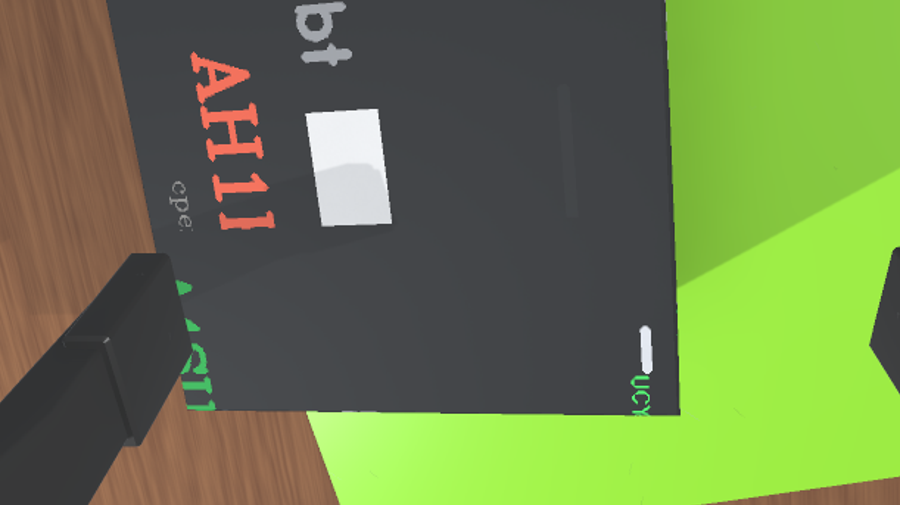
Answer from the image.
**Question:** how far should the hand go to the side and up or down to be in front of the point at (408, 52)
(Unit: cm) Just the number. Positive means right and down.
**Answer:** [-2.9, -0.5]

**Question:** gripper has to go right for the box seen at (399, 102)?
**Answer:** no

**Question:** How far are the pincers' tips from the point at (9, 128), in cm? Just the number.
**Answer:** 31.7

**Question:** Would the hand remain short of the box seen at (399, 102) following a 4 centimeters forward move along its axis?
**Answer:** yes

